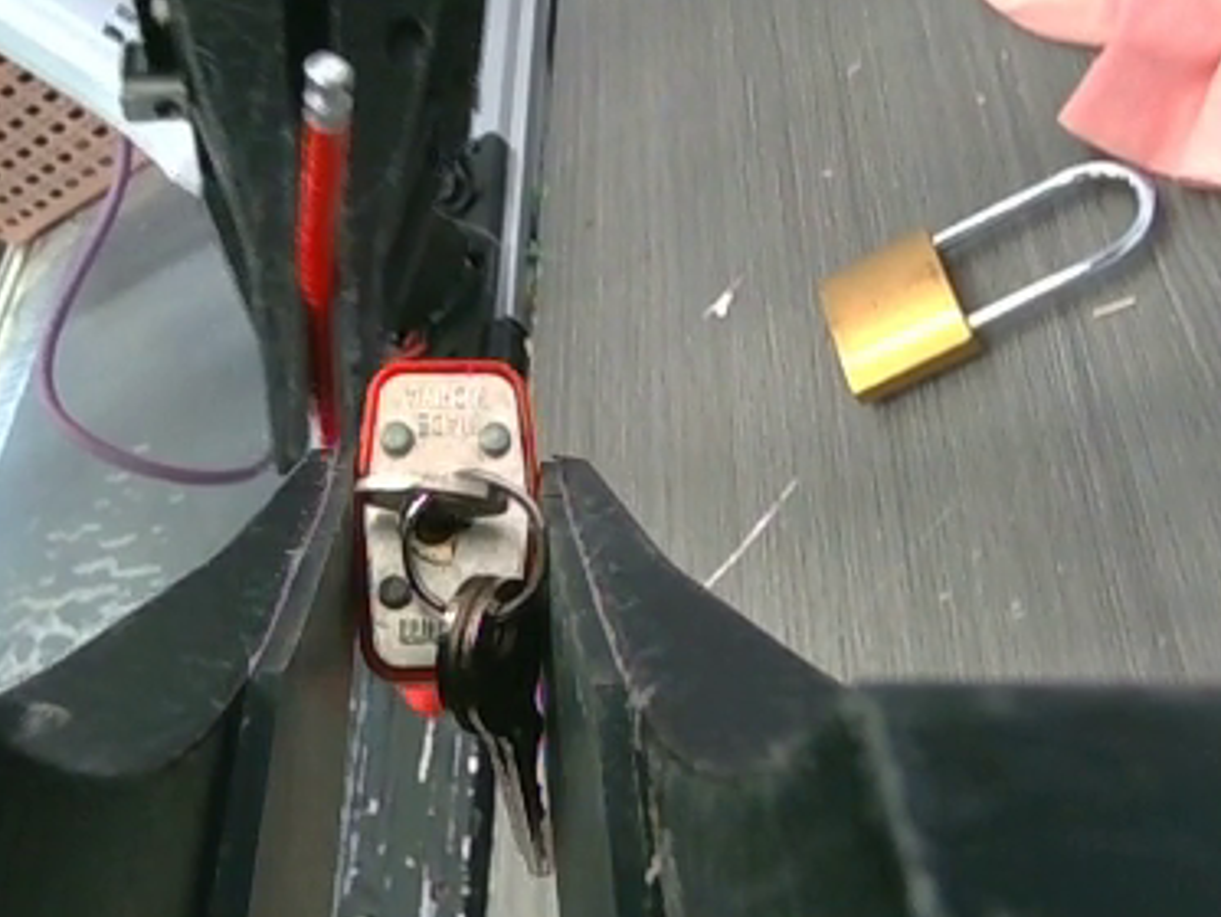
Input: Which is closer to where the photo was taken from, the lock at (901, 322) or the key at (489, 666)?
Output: the key
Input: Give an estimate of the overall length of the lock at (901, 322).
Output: approximately 0.114 m
